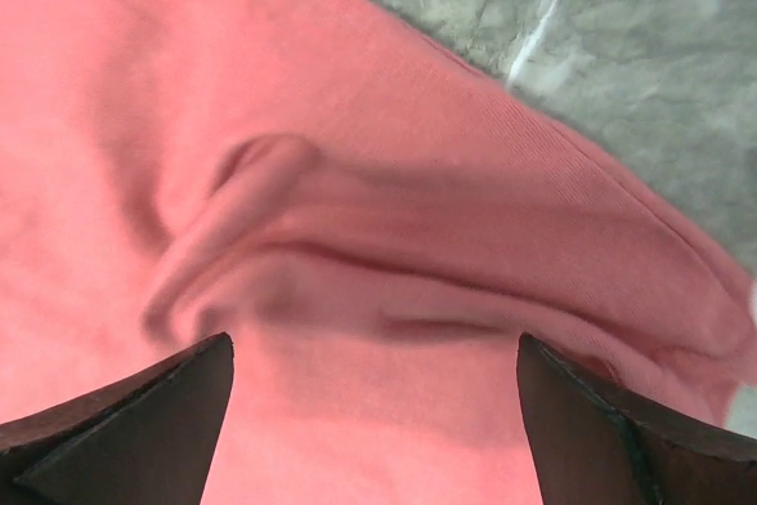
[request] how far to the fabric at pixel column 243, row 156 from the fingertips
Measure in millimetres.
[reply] 64
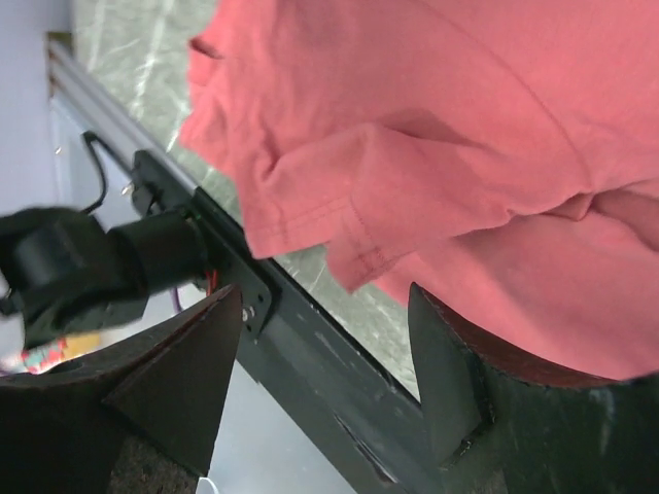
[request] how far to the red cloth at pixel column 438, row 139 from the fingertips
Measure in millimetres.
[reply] 99
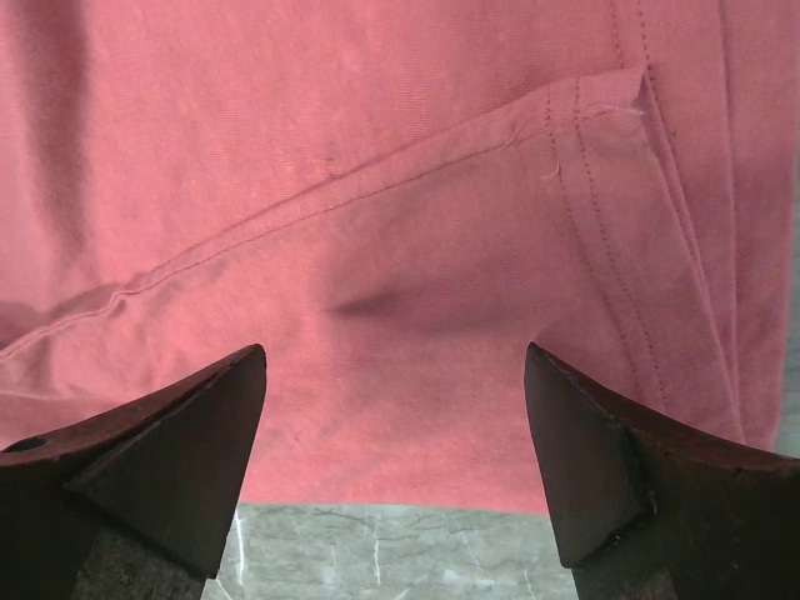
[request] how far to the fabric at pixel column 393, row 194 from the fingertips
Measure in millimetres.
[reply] 49
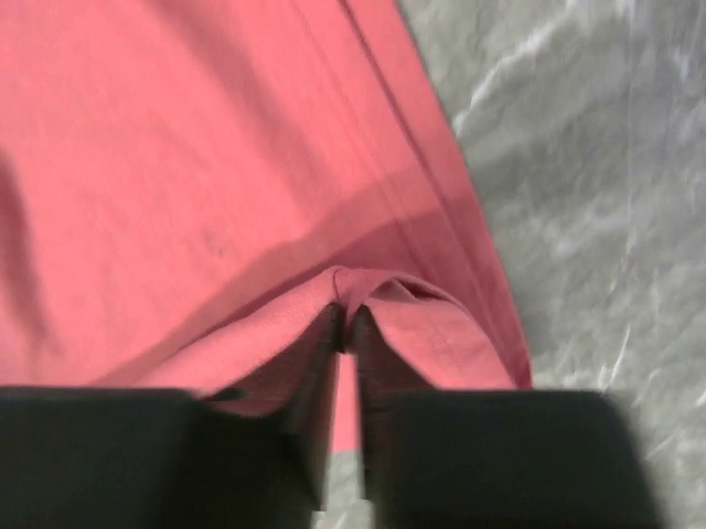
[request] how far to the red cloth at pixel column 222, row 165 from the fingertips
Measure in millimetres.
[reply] 86
